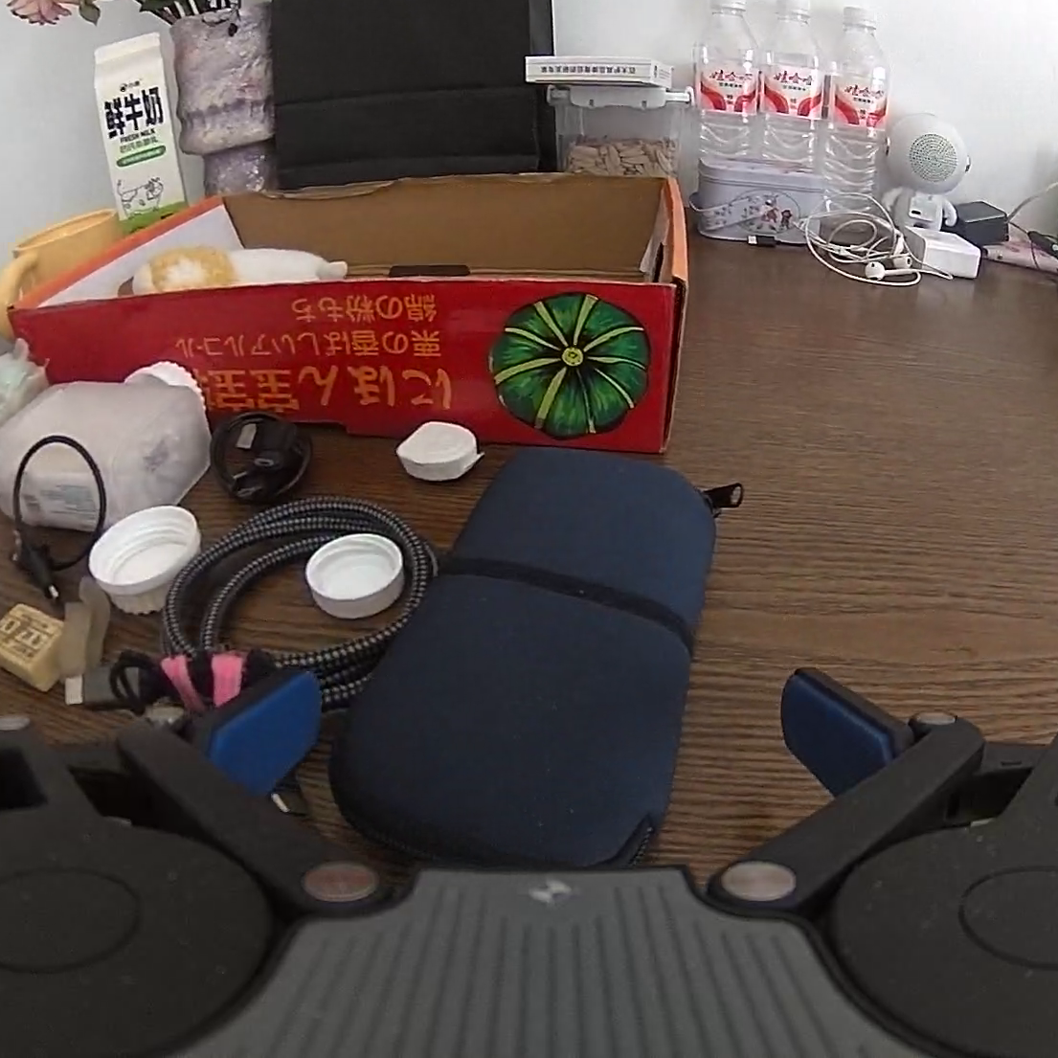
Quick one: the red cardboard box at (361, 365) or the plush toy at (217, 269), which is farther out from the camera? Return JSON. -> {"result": "plush toy"}
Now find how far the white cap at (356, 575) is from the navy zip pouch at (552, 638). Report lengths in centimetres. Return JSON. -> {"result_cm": 7.9}
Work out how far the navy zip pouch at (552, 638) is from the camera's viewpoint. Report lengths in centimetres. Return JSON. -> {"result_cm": 15.9}
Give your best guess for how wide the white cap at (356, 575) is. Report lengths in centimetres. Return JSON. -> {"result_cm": 3.0}
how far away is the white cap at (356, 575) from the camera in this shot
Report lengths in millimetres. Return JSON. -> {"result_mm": 210}
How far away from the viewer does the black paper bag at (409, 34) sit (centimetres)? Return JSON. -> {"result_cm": 51.1}
